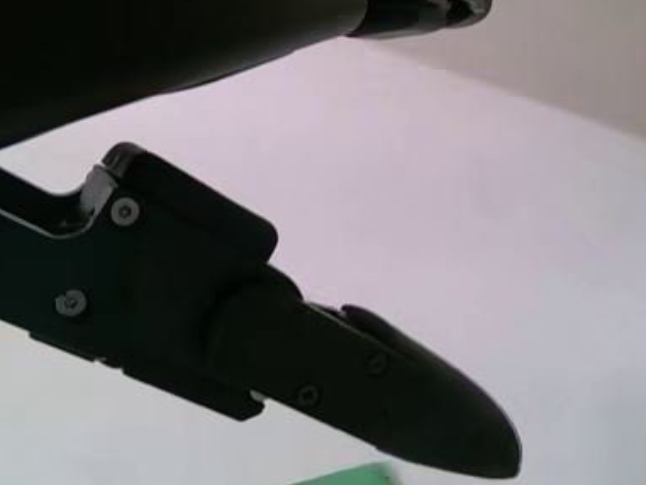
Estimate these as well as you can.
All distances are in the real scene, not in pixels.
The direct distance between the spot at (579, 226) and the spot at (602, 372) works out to 9.7 cm.
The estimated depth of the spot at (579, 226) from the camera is 40.5 cm.
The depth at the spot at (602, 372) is 34.6 cm.
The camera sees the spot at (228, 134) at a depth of 39.1 cm.
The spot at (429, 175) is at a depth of 40.4 cm.
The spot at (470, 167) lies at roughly 41.3 cm from the camera.
